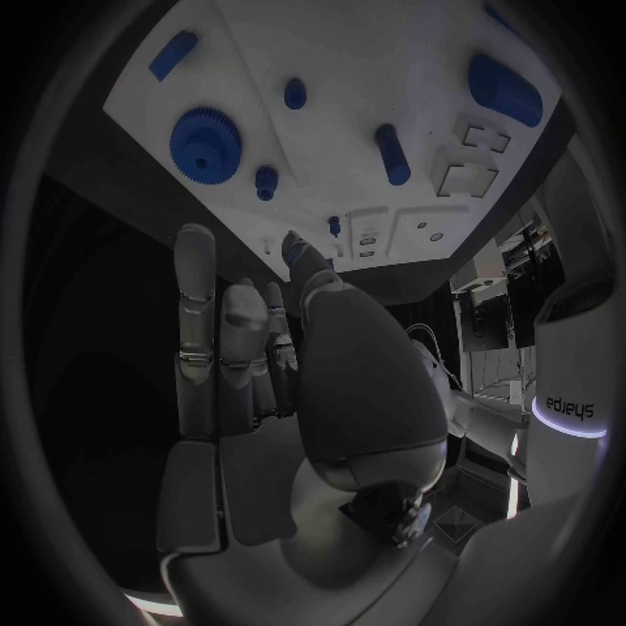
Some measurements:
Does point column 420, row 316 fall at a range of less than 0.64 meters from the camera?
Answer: no
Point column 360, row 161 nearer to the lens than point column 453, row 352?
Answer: yes
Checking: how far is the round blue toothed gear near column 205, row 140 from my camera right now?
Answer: roughly 0.09 meters
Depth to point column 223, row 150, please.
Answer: roughly 0.10 meters
